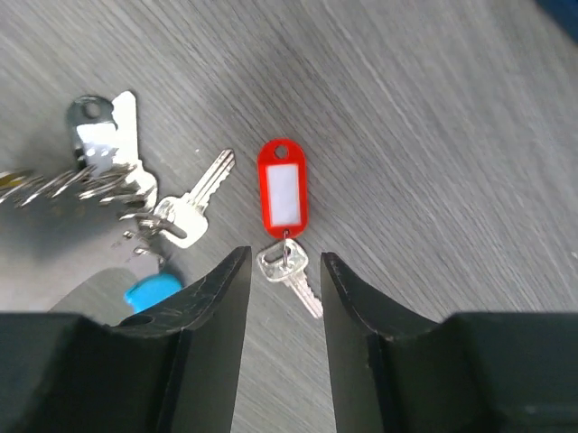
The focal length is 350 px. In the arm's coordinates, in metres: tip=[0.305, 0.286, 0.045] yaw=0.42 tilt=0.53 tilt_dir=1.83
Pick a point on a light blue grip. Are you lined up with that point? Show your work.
Light blue grip: pixel (153, 289)
Going straight down, the gripper lands at: (280, 234)
Gap right in the image ≈ -0.060 m
Gap up in the image ≈ -0.022 m
Image right, in the arm's axes = (cos(yaw), sin(yaw)) = (cos(0.42), sin(0.42)) = (0.913, 0.408)
Image up, in the arm's axes = (-sin(yaw), cos(yaw)) = (-0.408, 0.913)
Move = gap right * image right + gap up * image up = -0.060 * (0.913, 0.408) + (-0.022) * (-0.408, 0.913) = (-0.046, -0.045) m
Goal = tip + move = (0.305, 0.286) + (-0.046, -0.045) = (0.259, 0.241) m
Distance to move = sqrt((-0.046)^2 + (-0.045)^2) = 0.064 m
Lined up (within 0.02 m)? 0.064 >= 0.02, so no
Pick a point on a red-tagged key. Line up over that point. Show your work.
Red-tagged key: pixel (282, 164)
Going straight down, the gripper lands at: (280, 234)
Gap right in the image ≈ 0.002 m
Gap up in the image ≈ 0.035 m
Image right, in the arm's axes = (cos(yaw), sin(yaw)) = (cos(0.42), sin(0.42)) = (0.913, 0.408)
Image up, in the arm's axes = (-sin(yaw), cos(yaw)) = (-0.408, 0.913)
Move = gap right * image right + gap up * image up = 0.002 * (0.913, 0.408) + 0.035 * (-0.408, 0.913) = (-0.012, 0.033) m
Goal = tip + move = (0.305, 0.286) + (-0.012, 0.033) = (0.293, 0.319) m
Distance to move = sqrt((-0.012)^2 + 0.033^2) = 0.035 m
Lined up before moving (within 0.02 m)? 0.035 >= 0.02, so no
